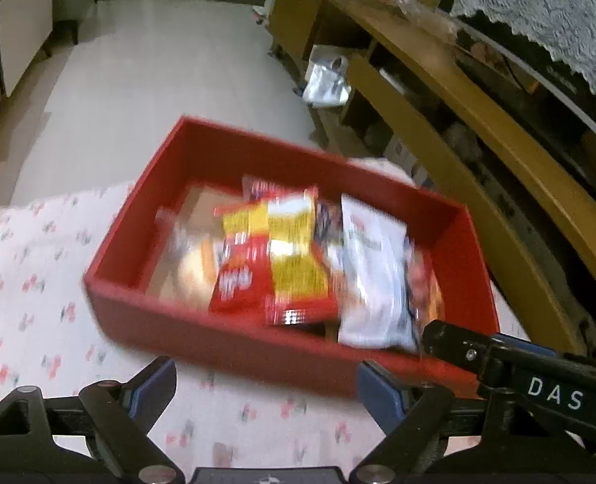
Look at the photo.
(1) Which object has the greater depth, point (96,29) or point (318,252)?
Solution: From the camera's viewpoint, the farther of point (96,29) and point (318,252) is point (96,29).
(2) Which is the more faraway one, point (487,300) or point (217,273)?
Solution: Of point (487,300) and point (217,273), the one farther from the camera is point (487,300).
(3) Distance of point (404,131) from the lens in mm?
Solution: Point (404,131) appears at a camera distance of 604 mm.
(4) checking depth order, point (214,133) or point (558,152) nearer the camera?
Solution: Checking point (214,133) against point (558,152), the one with less depth is point (214,133).
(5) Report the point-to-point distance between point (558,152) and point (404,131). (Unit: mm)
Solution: Straight-line distance, point (558,152) to point (404,131): 272 mm.
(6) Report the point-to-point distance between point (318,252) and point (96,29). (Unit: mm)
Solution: The actual distance between point (318,252) and point (96,29) is close to 1786 mm.
